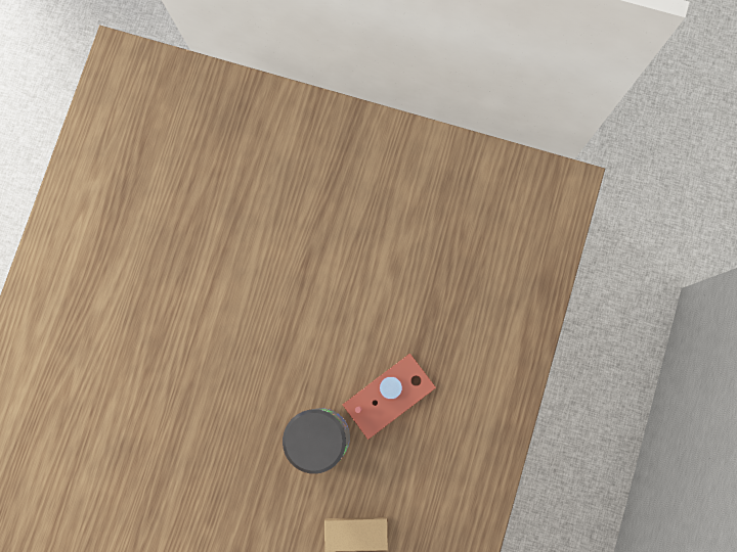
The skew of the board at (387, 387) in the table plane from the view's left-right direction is 37°.
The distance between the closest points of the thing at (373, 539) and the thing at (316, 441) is 6.5 centimeters.
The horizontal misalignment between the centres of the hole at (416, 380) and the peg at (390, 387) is 3.4 centimeters.
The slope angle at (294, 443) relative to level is 0°.
